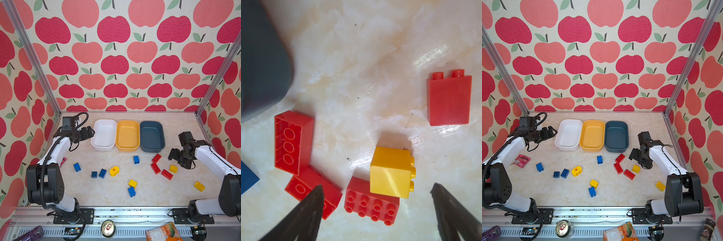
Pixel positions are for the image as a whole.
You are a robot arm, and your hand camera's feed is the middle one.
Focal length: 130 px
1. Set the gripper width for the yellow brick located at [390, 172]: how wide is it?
Around 0.043 m across.
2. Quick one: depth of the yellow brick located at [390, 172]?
Roughly 0.125 m from the viewpoint.
